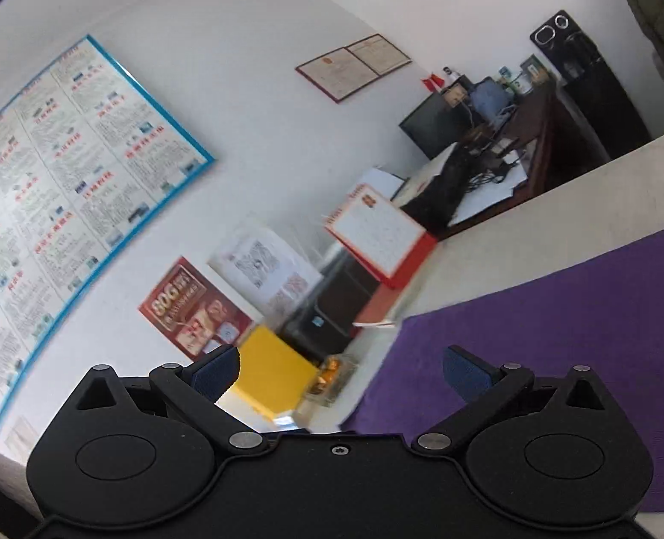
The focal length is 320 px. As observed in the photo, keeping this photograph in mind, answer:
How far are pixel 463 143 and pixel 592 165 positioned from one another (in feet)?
2.58

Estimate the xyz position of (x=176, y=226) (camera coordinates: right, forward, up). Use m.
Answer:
(-0.600, 1.123, 0.167)

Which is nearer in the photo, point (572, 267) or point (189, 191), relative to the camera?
point (572, 267)

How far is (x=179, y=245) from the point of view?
3.659 ft

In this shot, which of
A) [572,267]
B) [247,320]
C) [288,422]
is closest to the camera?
[572,267]

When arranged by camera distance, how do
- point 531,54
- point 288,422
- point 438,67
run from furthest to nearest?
point 438,67 → point 531,54 → point 288,422

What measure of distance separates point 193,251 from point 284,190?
45.1 cm

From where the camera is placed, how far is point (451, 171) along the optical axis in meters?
1.06

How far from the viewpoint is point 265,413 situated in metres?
0.84

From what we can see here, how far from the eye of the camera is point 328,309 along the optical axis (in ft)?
2.97

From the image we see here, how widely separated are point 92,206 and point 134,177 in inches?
8.37

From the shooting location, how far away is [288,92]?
141.9 cm

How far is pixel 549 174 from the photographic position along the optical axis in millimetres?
806

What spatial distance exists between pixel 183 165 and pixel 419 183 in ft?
3.04

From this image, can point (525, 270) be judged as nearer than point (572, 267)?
No

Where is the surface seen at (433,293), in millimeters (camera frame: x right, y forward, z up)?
(233, 714, -54)

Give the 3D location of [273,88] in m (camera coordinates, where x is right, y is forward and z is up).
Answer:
(-0.295, 1.398, 0.902)

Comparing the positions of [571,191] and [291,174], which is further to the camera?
[291,174]

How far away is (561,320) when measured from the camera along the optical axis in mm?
326

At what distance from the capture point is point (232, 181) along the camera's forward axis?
1.23 metres

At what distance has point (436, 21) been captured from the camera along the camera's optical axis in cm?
150.8

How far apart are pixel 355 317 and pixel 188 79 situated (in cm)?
136.4

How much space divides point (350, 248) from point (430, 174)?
515 millimetres
